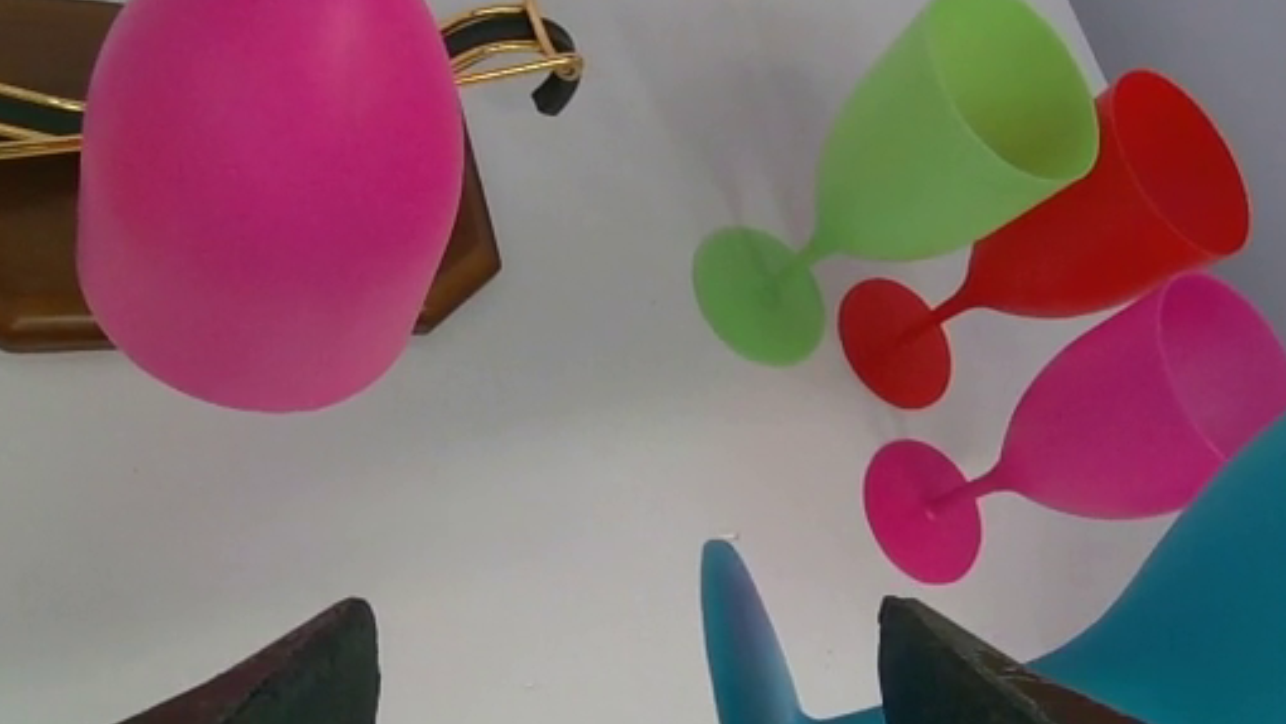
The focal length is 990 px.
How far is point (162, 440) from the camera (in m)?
0.338
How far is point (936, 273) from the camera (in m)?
0.555
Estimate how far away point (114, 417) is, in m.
0.333
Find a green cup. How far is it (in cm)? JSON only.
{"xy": [1012, 104], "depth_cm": 38.1}
